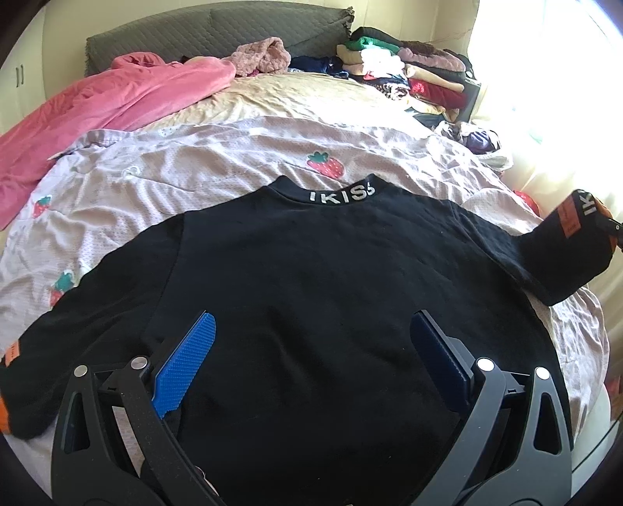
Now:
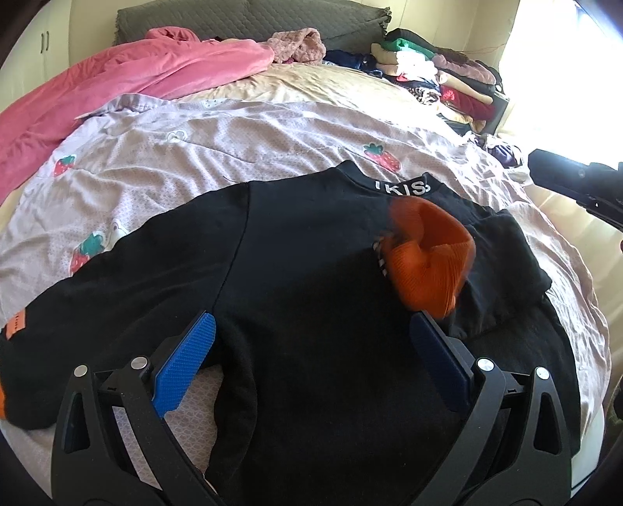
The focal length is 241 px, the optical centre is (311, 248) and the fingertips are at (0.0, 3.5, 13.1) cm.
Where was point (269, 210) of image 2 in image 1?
[199, 238]
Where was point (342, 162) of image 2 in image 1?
[277, 178]
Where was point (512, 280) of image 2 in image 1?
[481, 271]
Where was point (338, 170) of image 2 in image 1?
[269, 188]
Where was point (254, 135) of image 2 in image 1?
[197, 162]
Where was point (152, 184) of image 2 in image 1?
[108, 222]
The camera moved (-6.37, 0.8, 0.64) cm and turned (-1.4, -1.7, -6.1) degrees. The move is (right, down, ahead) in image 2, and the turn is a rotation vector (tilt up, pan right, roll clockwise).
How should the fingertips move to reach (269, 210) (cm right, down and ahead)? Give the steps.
Same point in image 1: (199, 238)
Lens distortion: too large to triangulate
Depth ≈ 21.1 cm
Right of the camera = (x - centre x) × depth / focal length = (269 - 311) × 21.1 / 241 = -3.7 cm
Down from the camera = (y - centre y) × depth / focal length = (210 - 248) × 21.1 / 241 = -3.3 cm
From the fingertips = (right, down, depth) - fingertips = (-3.7, -3.3, 21.1) - (0.0, 3.5, 13.1) = (-3.7, -6.8, 8.0) cm
Between the fingers? no
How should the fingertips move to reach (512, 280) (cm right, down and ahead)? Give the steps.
Same point in image 1: (481, 271)
Lens distortion: too large to triangulate
Depth ≈ 21.5 cm
Right of the camera ≈ 24.6 cm
Down from the camera ≈ 3.9 cm
From the fingertips = (right, down, depth) - fingertips = (24.6, 3.9, 21.5) - (0.0, 3.5, 13.1) = (24.6, 0.4, 8.4) cm
Between the fingers? no
